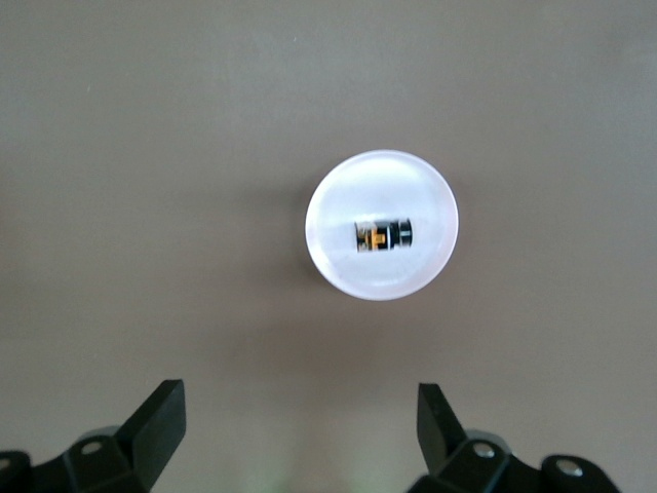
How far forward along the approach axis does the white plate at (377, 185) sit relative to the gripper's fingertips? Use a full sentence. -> The forward offset of the white plate at (377, 185) from the gripper's fingertips along the approach axis is 33.0 centimetres.
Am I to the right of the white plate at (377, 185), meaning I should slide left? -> Nope
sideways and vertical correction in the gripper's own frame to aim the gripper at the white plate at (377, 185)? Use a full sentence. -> In the end effector's frame, pointing the fingers straight at the white plate at (377, 185) calls for a shift of 7.0 centimetres right and 9.8 centimetres up.
